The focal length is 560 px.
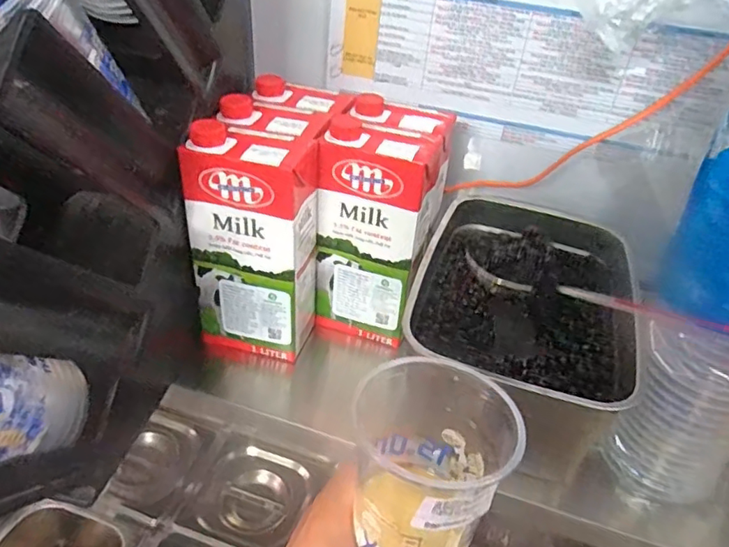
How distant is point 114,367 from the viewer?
0.405 metres

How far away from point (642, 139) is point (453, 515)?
1.206 ft

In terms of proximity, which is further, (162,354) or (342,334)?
(342,334)

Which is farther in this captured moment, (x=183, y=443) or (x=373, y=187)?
(x=183, y=443)

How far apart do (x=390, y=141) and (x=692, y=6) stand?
0.230m

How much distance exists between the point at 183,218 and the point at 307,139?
4.70 inches

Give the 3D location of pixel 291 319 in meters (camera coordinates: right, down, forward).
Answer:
(-0.064, 0.041, 0.487)

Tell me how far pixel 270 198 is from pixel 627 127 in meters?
0.315

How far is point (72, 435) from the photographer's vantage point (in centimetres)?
37.4

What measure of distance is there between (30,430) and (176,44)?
0.275 meters

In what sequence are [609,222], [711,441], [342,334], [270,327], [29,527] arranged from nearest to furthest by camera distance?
[711,441] → [270,327] → [342,334] → [609,222] → [29,527]

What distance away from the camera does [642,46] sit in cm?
53.0

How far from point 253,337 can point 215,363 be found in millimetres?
59

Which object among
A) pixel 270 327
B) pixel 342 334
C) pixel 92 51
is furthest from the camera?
pixel 342 334

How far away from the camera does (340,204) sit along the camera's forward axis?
47.7cm

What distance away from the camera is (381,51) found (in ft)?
1.975

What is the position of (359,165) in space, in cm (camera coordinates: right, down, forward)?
(-0.4, -8.7, 45.0)

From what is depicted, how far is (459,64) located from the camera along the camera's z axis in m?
0.586

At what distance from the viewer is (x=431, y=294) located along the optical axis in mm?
494

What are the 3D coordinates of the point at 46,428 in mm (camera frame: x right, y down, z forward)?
(-199, 97, 349)

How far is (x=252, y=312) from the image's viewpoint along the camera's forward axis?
49.4cm

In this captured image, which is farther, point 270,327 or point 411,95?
point 411,95

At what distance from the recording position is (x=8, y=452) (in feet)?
1.047
